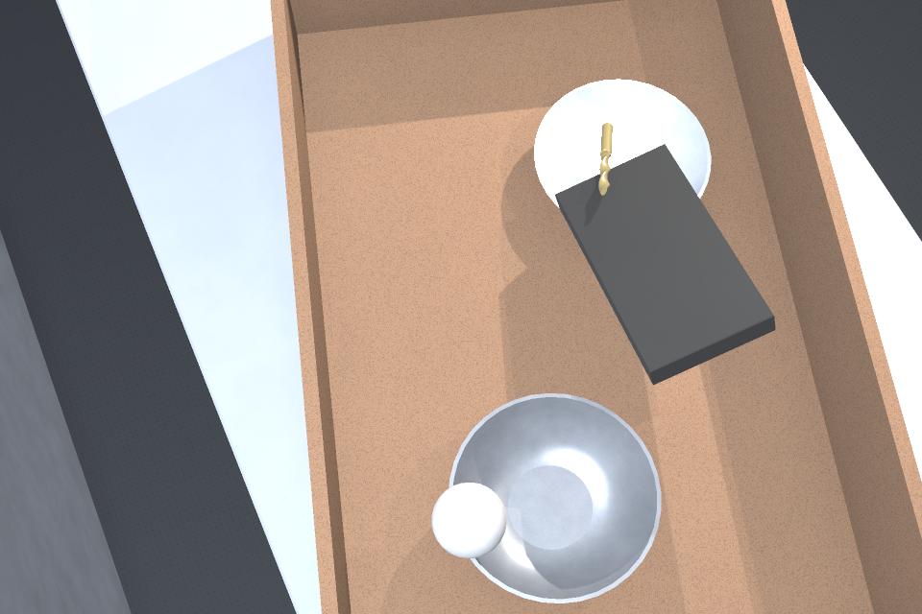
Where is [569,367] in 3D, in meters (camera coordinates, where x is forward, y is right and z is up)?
(0.917, 0.085, -0.048)

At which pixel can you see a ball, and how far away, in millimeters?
(469,520), 775 millimeters

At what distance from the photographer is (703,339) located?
816 millimetres

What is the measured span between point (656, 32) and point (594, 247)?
0.263 m

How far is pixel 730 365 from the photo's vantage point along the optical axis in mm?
918

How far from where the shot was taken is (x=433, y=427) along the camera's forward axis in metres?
0.898

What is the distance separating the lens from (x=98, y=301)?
1.830 meters

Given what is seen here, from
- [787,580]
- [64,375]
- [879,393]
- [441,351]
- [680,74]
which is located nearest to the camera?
[879,393]

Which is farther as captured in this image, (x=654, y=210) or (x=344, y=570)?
(x=654, y=210)

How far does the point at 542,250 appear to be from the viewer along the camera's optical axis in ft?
3.132

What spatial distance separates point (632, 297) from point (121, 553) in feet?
3.610

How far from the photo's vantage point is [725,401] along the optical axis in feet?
2.976

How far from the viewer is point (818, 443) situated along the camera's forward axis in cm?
89.5

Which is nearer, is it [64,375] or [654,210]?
[654,210]

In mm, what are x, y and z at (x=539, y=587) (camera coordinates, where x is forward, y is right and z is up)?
(827, 56, -200)

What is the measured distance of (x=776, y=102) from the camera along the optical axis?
925 mm

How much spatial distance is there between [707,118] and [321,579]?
1.721 feet

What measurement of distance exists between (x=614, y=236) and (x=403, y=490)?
0.251 m
